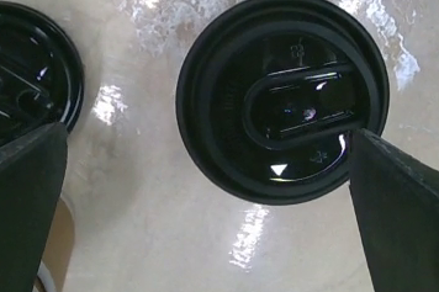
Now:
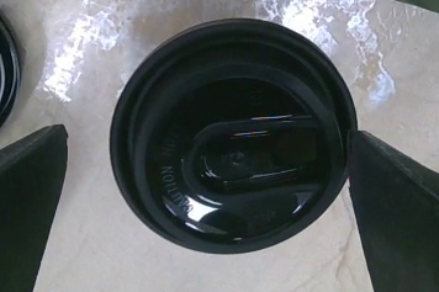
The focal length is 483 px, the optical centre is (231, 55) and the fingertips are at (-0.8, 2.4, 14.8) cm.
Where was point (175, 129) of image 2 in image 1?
[232, 85]
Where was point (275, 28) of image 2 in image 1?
out of view
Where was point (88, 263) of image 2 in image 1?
[155, 263]
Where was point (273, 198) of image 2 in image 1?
[323, 141]
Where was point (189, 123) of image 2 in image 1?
[243, 79]
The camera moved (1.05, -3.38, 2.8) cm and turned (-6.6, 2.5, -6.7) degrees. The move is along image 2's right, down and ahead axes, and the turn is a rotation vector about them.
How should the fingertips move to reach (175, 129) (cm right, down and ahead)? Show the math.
In image 1: (232, 85)
Lens distortion: small
With the camera's turn undone = (232, 85) rotated by (6.6, -2.5, 6.7) degrees = (211, 28)
Shift in y = 28 - 129 = -101 px
Pixels from centre = 28 - 55 = -27 px
Depth = (focal length * move down - pixels from centre * move ahead) / shift = (483 * (-3.38) - (-27) * 2.8) / (-101) = (-1632.54 - (-75.6)) / (-101) = -1556.94 / (-101) = 15.4 cm
Right of the camera = (x - centre x) * depth / focal length = (175 - 231) * 15.4 / 483 = -1.8 cm
Down from the camera = (y - centre y) * depth / focal length = (129 - 55) * 15.4 / 483 = 2.4 cm
Offset = (right, down, depth) - fingertips = (-1.8, 2.4, 15.4) - (-0.8, 2.4, 14.8) = (-1.0, 0.0, 0.6) cm
Would the fingertips close on that exact spot? yes
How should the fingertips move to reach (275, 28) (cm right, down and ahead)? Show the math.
In image 1: out of view, so can't triangulate
Estimated depth ≈ 15.8 cm
Right of the camera = (x - centre x) * depth / focal length = (275 - 231) * 15.8 / 483 = 1.4 cm
Down from the camera = (y - centre y) * depth / focal length = (28 - 55) * 15.8 / 483 = -0.9 cm
Offset = (right, down, depth) - fingertips = (1.4, -0.9, 15.8) - (-0.8, 2.4, 14.8) = (2.2, -3.3, 1.0) cm
Would the fingertips close on that exact spot? no
